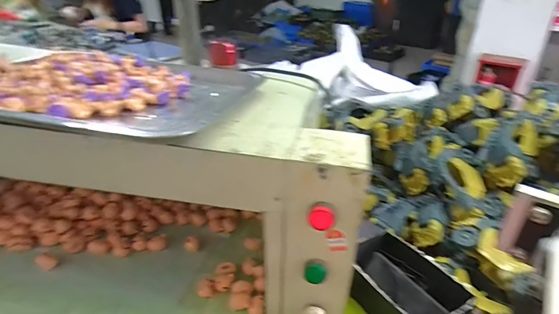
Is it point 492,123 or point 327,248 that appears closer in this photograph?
point 327,248

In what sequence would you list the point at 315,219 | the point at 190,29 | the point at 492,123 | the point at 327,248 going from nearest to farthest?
the point at 315,219 → the point at 327,248 → the point at 492,123 → the point at 190,29

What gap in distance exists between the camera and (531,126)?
2.028 ft

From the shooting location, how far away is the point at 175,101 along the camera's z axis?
51.1 cm

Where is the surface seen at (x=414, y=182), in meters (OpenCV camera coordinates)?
(0.265, 0.049, 0.669)

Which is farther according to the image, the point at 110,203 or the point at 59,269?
the point at 110,203

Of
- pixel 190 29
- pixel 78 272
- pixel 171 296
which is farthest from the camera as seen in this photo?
pixel 190 29

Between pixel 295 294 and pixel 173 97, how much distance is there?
30.6 centimetres

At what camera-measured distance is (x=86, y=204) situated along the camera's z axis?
707 millimetres

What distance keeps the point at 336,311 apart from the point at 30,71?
0.514 meters

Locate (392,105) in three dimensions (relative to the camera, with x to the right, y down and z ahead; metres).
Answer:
(0.276, -0.124, 0.856)

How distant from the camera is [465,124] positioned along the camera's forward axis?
0.698 metres

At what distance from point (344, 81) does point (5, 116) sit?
0.745 m

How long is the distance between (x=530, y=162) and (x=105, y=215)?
767 millimetres

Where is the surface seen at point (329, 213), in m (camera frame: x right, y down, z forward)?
(0.053, 0.059, 0.365)

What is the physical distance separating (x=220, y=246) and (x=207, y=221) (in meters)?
0.062

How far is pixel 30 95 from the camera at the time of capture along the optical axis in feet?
1.553

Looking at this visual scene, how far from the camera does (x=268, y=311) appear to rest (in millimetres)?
467

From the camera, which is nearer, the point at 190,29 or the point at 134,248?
the point at 134,248

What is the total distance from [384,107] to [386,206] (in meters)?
0.328

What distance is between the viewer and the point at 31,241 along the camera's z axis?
659mm

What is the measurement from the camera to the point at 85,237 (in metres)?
0.658

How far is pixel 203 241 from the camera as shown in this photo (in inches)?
25.33
